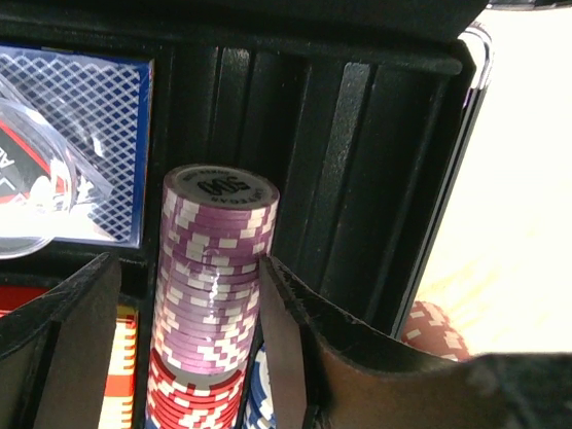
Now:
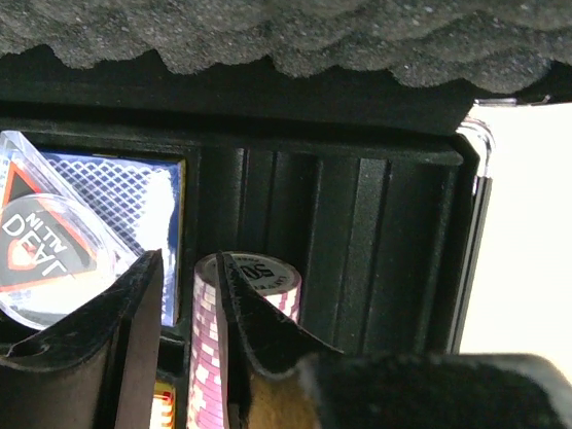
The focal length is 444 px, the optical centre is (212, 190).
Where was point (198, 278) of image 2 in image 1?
[170, 194]
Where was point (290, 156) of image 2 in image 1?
[272, 60]
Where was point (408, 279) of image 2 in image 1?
[382, 194]
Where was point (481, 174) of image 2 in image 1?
[475, 85]
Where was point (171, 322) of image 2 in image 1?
[136, 244]
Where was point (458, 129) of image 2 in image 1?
[461, 34]
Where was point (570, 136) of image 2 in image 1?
[544, 51]
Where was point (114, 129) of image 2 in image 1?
[72, 13]
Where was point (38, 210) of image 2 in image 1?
out of view
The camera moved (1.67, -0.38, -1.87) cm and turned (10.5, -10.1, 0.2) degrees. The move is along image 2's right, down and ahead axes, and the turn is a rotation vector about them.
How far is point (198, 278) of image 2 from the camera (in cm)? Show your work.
In image 1: (170, 194)
Lens distortion: small
Without the rotation = (170, 194) rotated by (-10.5, 10.1, -0.2) degrees = (249, 277)
Parallax in x = 249 − 198 = 51 px
Pixels from centre = 249 − 212 = 37 px
Depth = (focal length × move right − pixels from centre × move ahead) ÷ parallax = (444 × 1.67 − 37 × (-1.87)) ÷ 51 = (741.48 − (-69.19)) ÷ 51 = 810.67 ÷ 51 = 15.9 cm
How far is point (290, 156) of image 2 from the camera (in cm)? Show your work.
In image 1: (272, 60)
Lens distortion: small
Without the rotation = (272, 60) rotated by (-10.5, 10.1, -0.2) degrees = (351, 141)
Parallax in x = 351 − 290 = 61 px
Pixels from centre = 351 − 212 = 139 px
Depth = (focal length × move right − pixels from centre × move ahead) ÷ parallax = (444 × 1.67 − 139 × (-1.87)) ÷ 61 = (741.48 − (-259.93)) ÷ 61 = 1001.41 ÷ 61 = 16.4 cm
